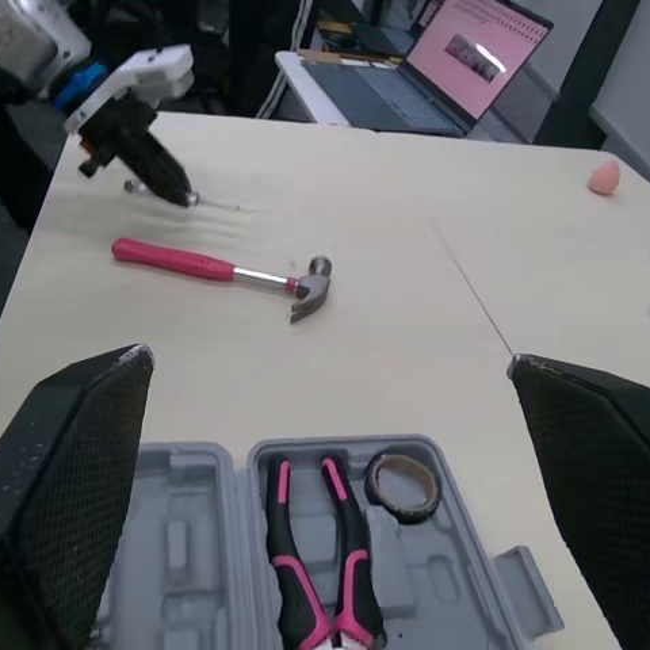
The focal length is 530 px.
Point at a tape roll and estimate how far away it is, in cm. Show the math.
Position in the image: (400, 463)
Endpoints: (370, 465), (435, 508)
Size in the image = √((435 − 370)² + (508 − 465)²) = 78 px
Real size ≈ 4.3 cm
Distance from the camera = focal length × real size ÷ size in the image = 530 × 4.3 ÷ 78 = 29.2 cm
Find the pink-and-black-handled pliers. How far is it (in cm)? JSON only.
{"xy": [304, 623], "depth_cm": 23.8}
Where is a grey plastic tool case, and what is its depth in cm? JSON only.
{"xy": [192, 585], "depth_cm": 25.6}
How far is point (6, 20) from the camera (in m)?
0.362
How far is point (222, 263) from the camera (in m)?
0.432
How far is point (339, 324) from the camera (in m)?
0.421
